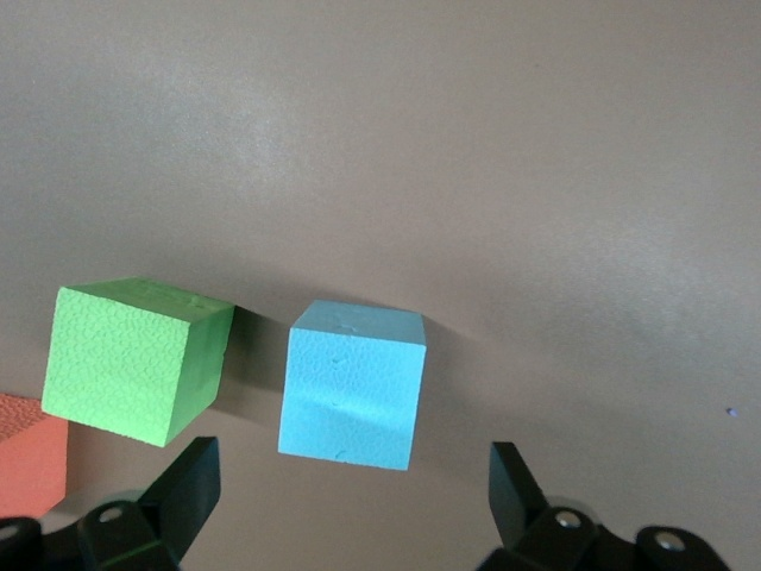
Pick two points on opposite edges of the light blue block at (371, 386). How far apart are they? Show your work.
Real span ~ 5.9 cm
Edges: (285, 374), (420, 393)
Span in the image = sqrt((420 - 285)**2 + (393 - 374)**2) = 136 px
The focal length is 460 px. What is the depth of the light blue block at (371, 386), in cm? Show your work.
Depth = focal length * real span / span in the image = 460 * 5.9 / 136 = 20.0 cm
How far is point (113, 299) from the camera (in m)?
0.204
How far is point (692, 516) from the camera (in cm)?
26.8
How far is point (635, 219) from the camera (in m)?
0.241
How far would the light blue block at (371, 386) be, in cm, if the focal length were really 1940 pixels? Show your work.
Depth = focal length * real span / span in the image = 1940 * 5.9 / 136 = 84.2 cm
